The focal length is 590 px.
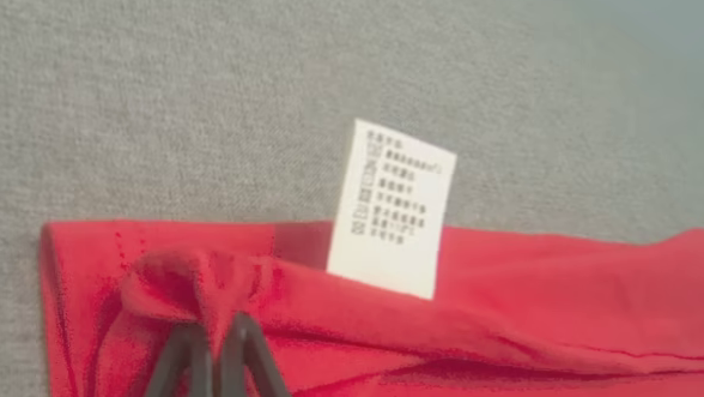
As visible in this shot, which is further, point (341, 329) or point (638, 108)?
point (638, 108)

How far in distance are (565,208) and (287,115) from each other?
0.430ft

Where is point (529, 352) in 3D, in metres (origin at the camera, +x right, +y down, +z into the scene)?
(0.047, 0.041, 0.163)

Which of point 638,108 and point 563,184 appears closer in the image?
point 563,184

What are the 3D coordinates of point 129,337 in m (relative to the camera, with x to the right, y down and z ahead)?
(-0.042, 0.026, 0.105)

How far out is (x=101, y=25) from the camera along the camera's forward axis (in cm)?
15.3

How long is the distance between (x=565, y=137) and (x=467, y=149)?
83 millimetres

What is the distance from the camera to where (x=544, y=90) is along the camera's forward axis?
314 millimetres

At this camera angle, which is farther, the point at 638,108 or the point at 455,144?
the point at 638,108

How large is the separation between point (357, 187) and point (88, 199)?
0.058 meters

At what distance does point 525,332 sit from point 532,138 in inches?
4.68

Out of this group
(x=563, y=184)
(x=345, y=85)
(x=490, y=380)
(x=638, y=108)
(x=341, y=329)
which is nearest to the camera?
(x=341, y=329)

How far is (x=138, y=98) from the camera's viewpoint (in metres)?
0.147

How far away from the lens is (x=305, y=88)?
193 millimetres

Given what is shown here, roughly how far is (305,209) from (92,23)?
0.075 meters

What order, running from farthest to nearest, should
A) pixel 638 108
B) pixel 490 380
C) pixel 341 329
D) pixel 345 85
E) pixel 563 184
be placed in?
1. pixel 638 108
2. pixel 563 184
3. pixel 345 85
4. pixel 490 380
5. pixel 341 329

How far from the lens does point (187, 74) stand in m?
0.163

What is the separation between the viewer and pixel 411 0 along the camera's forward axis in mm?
283

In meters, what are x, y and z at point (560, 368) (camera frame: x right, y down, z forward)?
(0.059, 0.049, 0.177)

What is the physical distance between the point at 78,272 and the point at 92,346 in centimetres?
1.5

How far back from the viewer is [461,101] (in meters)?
0.253

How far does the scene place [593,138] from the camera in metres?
0.316

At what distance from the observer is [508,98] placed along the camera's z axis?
0.924 ft
